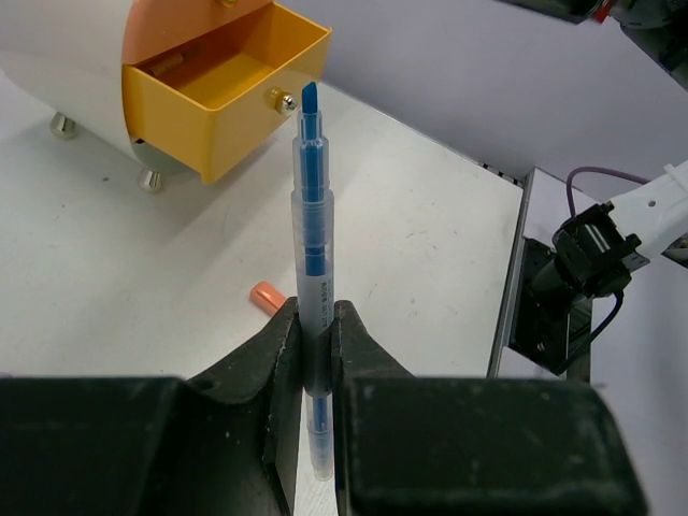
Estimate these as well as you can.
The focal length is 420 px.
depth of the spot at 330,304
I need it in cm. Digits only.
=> 11.7
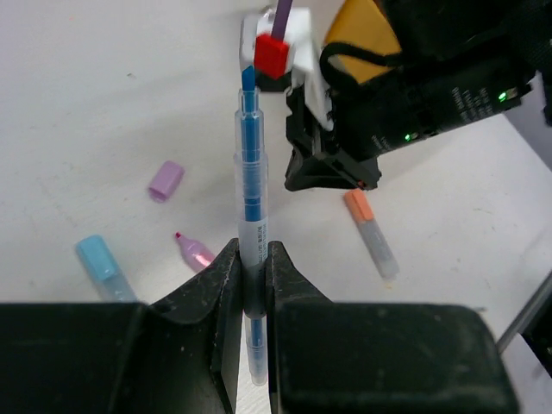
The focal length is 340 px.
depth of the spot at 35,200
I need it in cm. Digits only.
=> 32.6
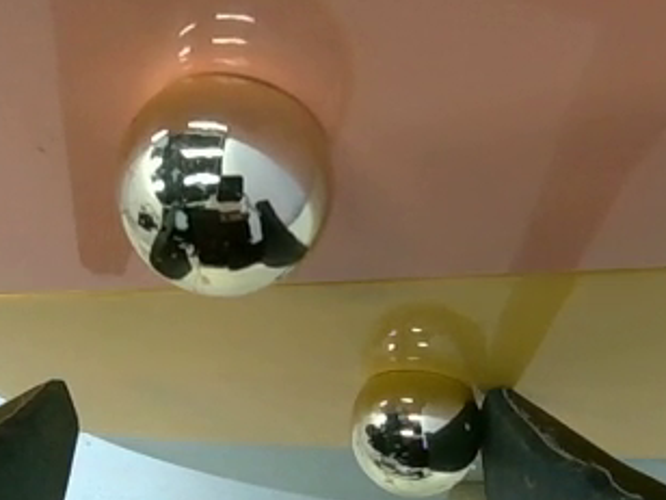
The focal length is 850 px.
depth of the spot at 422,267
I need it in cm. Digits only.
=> 11.6
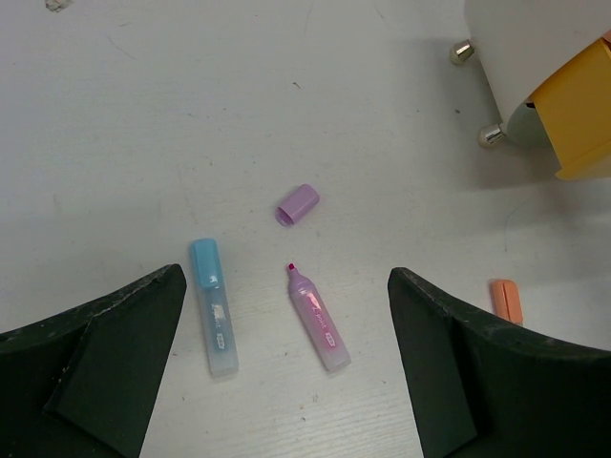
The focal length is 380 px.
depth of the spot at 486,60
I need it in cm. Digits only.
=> 41.4
